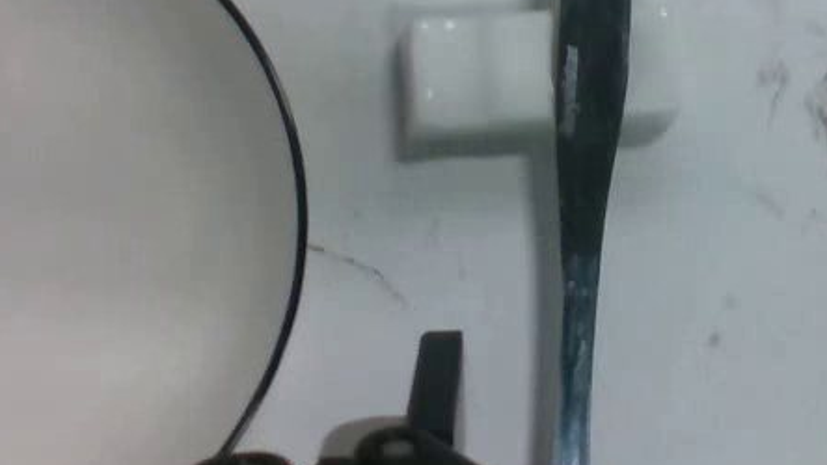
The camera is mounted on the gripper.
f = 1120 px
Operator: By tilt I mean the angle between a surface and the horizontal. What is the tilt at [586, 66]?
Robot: 16 degrees.
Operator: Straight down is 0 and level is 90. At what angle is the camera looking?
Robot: 5 degrees.
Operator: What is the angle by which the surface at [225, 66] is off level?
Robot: 26 degrees.
